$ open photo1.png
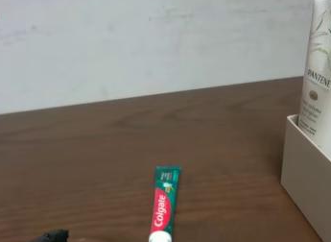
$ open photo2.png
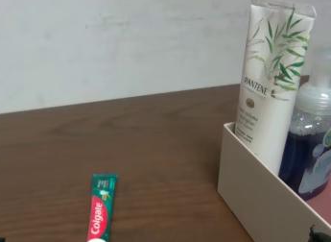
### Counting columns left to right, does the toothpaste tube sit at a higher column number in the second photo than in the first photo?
no

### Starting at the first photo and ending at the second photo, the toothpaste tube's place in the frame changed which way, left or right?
left

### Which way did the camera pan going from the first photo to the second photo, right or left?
right

